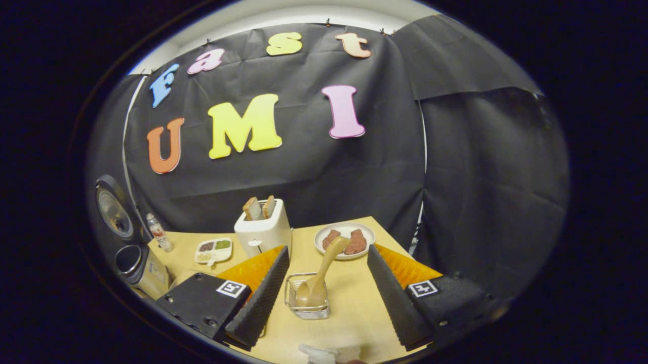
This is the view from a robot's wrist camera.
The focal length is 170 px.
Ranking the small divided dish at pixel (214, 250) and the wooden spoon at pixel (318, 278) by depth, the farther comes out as the small divided dish.
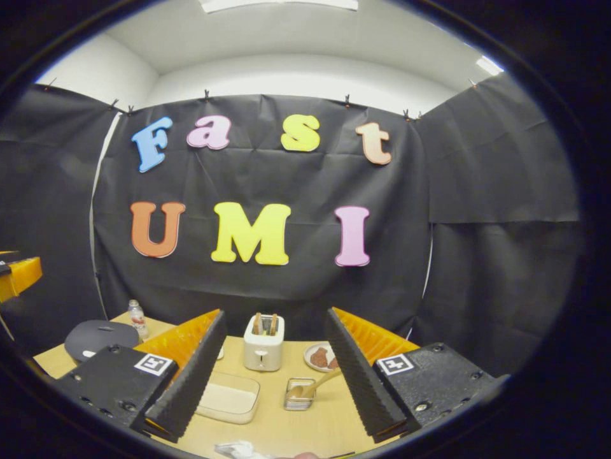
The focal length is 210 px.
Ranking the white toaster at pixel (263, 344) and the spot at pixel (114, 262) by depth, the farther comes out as the spot at pixel (114, 262).
